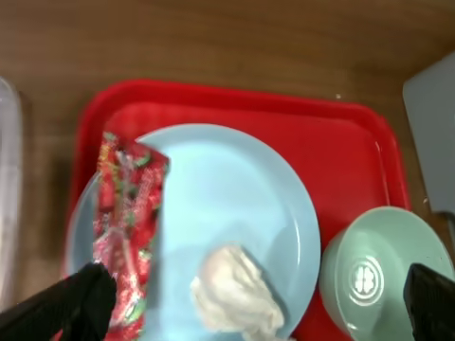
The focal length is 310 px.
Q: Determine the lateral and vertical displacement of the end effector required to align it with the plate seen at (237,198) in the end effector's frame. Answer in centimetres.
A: Left by 1.9 centimetres; down by 6.5 centimetres.
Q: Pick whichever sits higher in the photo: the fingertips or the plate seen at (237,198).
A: The plate seen at (237,198).
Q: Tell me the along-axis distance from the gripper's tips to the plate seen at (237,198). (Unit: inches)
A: 6.2 inches.
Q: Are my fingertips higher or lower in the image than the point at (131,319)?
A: Higher.
